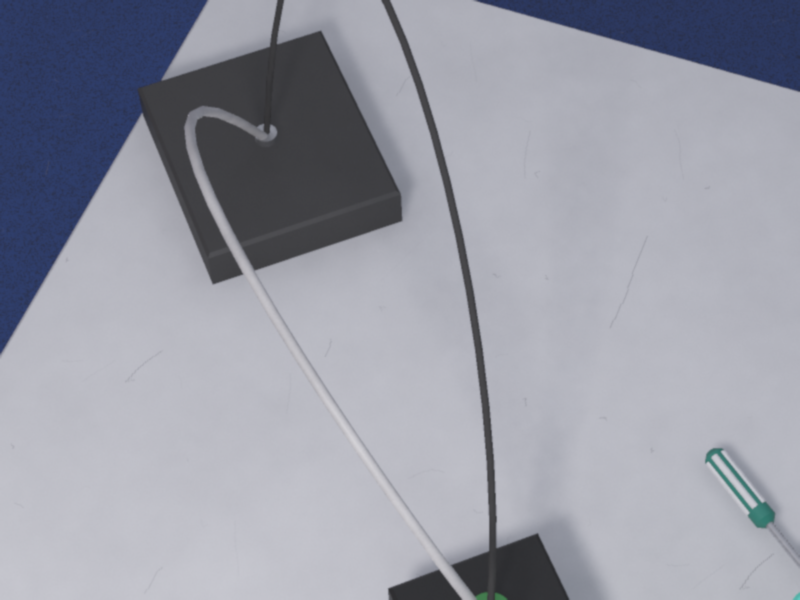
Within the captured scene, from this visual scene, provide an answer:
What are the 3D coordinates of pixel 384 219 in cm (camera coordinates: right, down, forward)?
(-0.9, -4.5, 118.5)

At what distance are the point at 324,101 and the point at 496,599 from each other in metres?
0.337

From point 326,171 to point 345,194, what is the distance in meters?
0.019

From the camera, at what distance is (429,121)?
96.1 centimetres

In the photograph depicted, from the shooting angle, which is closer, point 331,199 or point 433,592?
point 433,592

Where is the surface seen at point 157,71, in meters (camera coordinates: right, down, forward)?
(-0.244, -0.230, 2.122)

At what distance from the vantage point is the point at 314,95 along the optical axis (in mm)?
1210

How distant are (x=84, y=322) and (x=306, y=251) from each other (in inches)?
5.09

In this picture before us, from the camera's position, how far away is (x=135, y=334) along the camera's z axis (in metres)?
1.159

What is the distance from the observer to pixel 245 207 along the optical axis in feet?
3.831

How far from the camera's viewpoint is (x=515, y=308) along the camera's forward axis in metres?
1.161

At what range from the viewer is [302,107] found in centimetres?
120.5

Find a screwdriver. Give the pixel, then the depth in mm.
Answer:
(747,496), 1079 mm

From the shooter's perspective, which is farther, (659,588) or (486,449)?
(659,588)

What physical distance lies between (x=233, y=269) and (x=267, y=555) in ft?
0.568

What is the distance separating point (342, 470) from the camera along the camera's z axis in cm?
110.9

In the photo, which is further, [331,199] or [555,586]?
[331,199]

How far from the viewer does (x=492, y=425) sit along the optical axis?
1121mm
